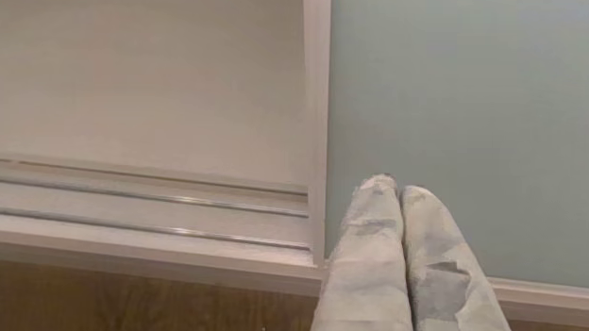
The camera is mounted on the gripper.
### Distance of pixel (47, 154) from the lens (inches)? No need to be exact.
About 30in.

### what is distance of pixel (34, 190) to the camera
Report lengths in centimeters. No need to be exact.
About 74cm.

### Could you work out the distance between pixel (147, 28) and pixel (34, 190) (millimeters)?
About 266mm.

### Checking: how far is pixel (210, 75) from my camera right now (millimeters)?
About 817mm.

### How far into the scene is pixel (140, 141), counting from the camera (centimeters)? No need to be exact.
About 77cm.

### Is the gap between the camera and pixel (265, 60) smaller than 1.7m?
Yes.

